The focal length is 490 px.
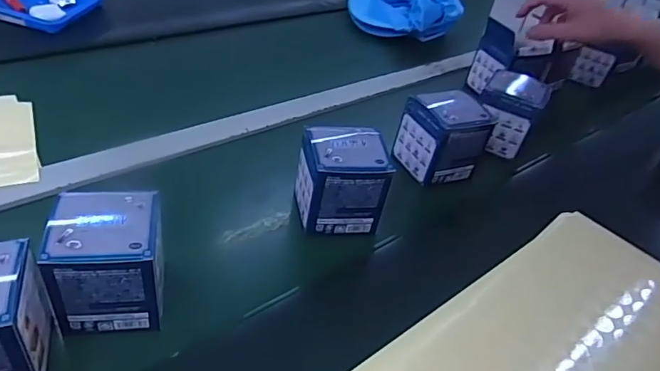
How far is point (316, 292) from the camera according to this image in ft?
1.999

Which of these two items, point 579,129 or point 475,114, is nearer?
point 475,114

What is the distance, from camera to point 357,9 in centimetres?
103.9

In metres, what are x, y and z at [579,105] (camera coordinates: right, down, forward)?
(0.488, -0.157, 1.014)

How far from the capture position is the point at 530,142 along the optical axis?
111.1 centimetres

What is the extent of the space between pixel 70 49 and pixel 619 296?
811 millimetres

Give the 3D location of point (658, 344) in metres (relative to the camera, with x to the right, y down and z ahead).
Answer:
(0.312, 0.153, 0.489)

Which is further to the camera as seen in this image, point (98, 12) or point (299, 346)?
point (98, 12)

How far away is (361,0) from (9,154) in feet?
2.455

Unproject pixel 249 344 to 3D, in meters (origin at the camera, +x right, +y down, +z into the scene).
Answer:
(-0.105, 0.207, 0.629)

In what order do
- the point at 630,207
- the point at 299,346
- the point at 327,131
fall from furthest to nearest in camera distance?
1. the point at 630,207
2. the point at 299,346
3. the point at 327,131

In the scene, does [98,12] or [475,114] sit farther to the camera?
[98,12]

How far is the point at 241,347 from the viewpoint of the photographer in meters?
0.630

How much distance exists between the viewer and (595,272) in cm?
57.0

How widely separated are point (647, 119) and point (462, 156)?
17.61 inches

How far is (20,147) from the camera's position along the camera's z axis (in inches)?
21.67

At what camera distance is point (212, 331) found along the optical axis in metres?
0.643

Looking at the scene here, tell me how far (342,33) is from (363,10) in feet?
0.211

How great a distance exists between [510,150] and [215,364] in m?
0.499

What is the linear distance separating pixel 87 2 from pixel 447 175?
2.199 ft

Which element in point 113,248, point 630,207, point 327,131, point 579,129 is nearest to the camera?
point 113,248

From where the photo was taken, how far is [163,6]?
945 mm

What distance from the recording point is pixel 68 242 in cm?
35.5
